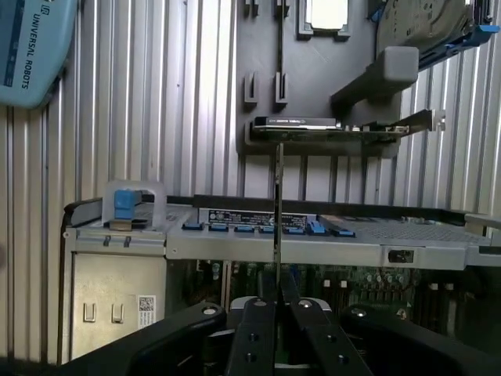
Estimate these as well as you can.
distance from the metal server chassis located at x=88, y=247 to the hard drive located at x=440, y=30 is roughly 33.7 centimetres
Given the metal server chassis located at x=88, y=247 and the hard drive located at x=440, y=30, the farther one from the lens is the hard drive.
